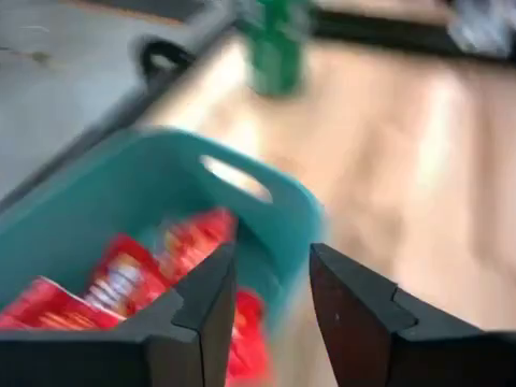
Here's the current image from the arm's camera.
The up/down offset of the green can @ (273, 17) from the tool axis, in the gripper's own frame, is one hundred one millimetres up.
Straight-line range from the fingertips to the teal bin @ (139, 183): one hundred fifty-six millimetres.
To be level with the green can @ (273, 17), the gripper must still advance two hundred fifty-five millimetres.
